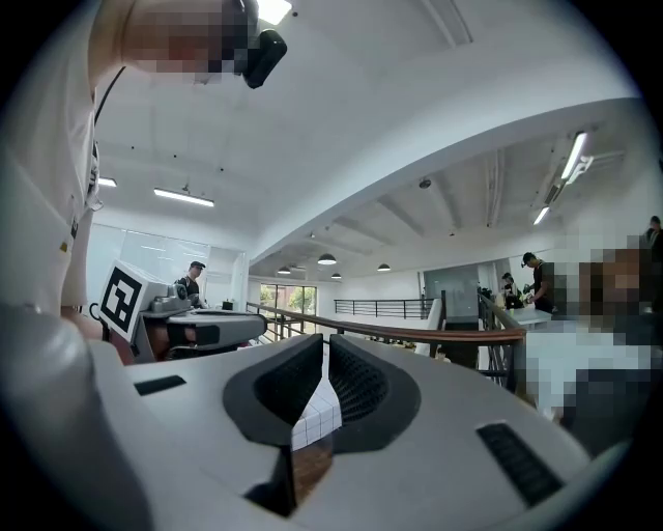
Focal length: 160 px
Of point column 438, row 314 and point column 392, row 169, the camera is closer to point column 392, row 169.
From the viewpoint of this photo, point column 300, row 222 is 1.97 meters away.
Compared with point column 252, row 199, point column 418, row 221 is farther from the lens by 1.12 meters.
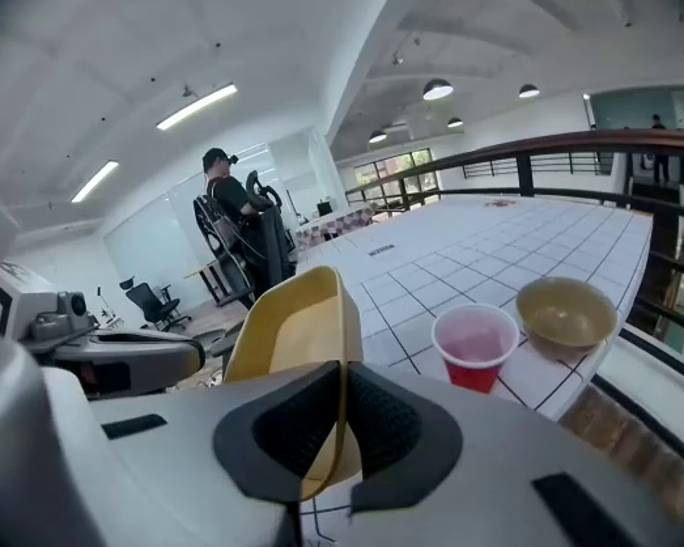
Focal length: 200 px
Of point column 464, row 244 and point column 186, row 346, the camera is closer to point column 186, row 346.
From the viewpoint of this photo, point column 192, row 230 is 3.19 meters away.
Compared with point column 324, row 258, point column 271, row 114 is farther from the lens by 1.90 meters.
